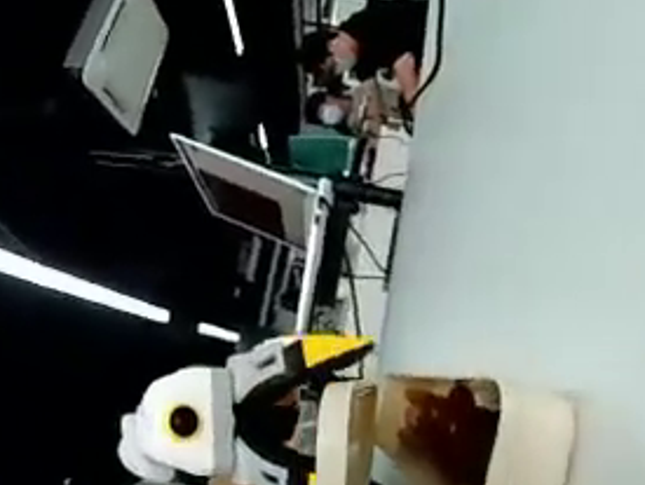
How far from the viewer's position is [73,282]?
3.15 metres

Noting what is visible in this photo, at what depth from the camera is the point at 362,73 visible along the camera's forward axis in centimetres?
252.8

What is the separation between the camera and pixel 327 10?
5.85 metres

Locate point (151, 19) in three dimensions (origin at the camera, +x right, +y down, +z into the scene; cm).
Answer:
(-131.0, -174.7, 339.0)

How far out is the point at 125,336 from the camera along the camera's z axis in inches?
175.91

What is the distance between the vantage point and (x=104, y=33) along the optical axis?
2.85 metres

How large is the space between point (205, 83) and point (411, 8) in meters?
1.13

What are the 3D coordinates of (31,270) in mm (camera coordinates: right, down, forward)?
(-1765, 133, 2631)

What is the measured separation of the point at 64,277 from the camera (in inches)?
118.23

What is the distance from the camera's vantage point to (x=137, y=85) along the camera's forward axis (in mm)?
3415

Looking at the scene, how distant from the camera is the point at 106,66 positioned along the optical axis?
296.2 cm

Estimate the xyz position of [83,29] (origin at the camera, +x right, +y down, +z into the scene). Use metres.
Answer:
(-1.610, -1.487, 2.861)

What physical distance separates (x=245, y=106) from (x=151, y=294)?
332.2cm

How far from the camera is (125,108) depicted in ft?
10.82
